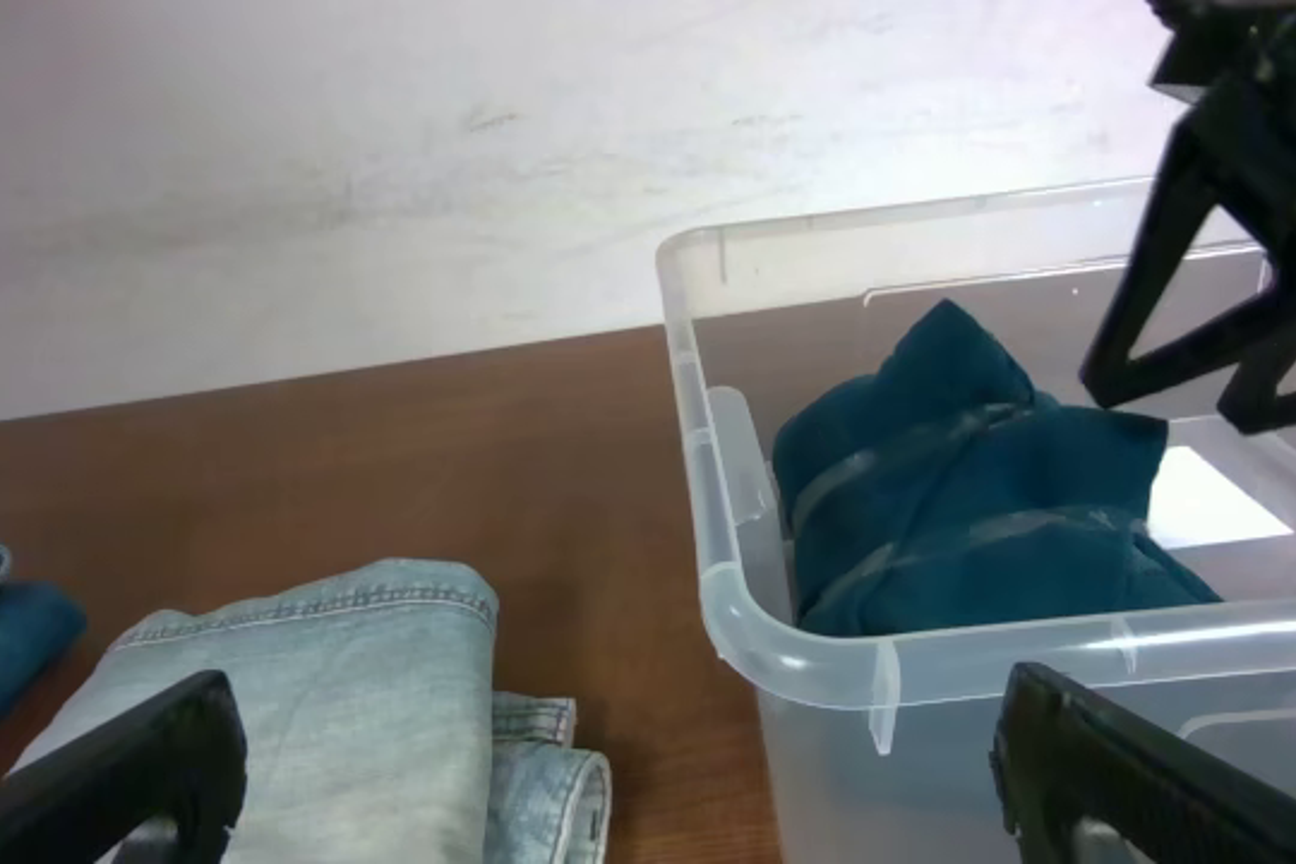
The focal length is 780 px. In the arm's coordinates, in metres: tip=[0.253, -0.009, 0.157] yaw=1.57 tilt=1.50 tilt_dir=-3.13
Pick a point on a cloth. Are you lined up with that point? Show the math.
Cloth: at (963, 488)
Spot straight below the gripper: below the picture
Error right in the picture ≈ 0.110 m
Error up in the picture ≈ 0.164 m
Picture right, in the arm's axes = (cos(yaw), sin(yaw)) = (cos(1.57), sin(1.57)) = (0.001, 1.000)
Picture up, in the arm's axes = (-sin(yaw), cos(yaw)) = (-1.000, 0.001)
Move = error right × picture right + error up × picture up = 0.110 × (0.001, 1.000) + 0.164 × (-1.000, 0.001) = (-0.164, 0.110) m
New position = tip + move = (0.253, -0.009) + (-0.164, 0.110) = (0.089, 0.101) m
Length of the move = √((-0.164)² + 0.110²) = 0.197 m
Lined up (within 0.02 m)? 0.197 ≥ 0.02, so no
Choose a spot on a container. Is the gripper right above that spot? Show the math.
Container: at (798, 296)
Spot straight below the gripper: below the picture
Error right in the picture ≈ 0.072 m
Error up in the picture ≈ 0.277 m
Picture right, in the arm's axes = (cos(yaw), sin(yaw)) = (cos(1.57), sin(1.57)) = (0.001, 1.000)
Picture up, in the arm's axes = (-sin(yaw), cos(yaw)) = (-1.000, 0.001)
Move = error right × picture right + error up × picture up = 0.072 × (0.001, 1.000) + 0.277 × (-1.000, 0.001) = (-0.277, 0.072) m
New position = tip + move = (0.253, -0.009) + (-0.277, 0.072) = (-0.024, 0.063) m
Length of the move = √((-0.277)² + 0.072²) = 0.286 m
Lined up (within 0.02 m)? 0.286 ≥ 0.02, so no
